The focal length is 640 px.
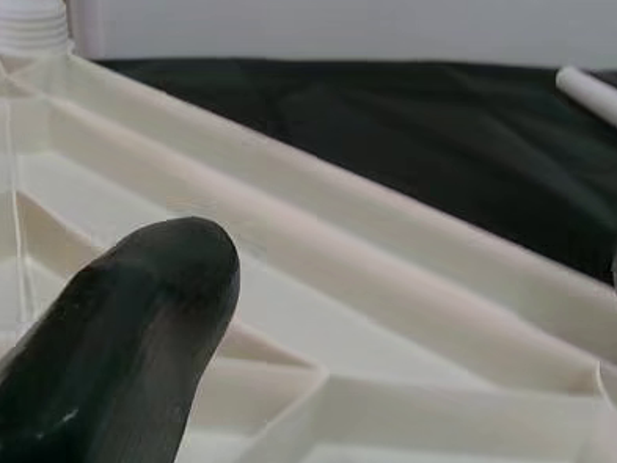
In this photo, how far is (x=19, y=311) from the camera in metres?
0.25

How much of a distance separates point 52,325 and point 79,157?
0.29m

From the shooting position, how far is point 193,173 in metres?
0.31

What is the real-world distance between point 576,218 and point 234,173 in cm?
19.2

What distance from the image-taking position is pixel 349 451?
7.85 inches

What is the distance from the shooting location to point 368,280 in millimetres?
260

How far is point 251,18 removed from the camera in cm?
52.7

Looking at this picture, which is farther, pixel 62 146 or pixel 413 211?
pixel 62 146

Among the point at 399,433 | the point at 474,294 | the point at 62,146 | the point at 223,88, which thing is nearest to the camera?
the point at 399,433

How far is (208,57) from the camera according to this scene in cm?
51.0

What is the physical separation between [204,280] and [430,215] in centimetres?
20.4

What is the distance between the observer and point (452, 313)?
24.3cm

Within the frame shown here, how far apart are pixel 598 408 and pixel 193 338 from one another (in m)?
0.16

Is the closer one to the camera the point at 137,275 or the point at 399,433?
the point at 137,275

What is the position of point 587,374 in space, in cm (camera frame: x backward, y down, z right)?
(-21.3, 4.9, 9.6)

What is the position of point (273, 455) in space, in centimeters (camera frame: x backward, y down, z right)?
(-19.5, 6.6, -1.0)

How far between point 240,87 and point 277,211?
0.20m

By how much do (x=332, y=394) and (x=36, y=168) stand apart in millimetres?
216

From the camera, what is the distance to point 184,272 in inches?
3.22

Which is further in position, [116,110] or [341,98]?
[341,98]

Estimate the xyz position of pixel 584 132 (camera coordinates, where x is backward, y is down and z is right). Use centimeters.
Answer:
(-47.2, -7.6, 21.4)

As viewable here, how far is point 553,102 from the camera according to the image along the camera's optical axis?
52.2 cm

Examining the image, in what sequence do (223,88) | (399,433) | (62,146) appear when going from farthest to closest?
(223,88), (62,146), (399,433)
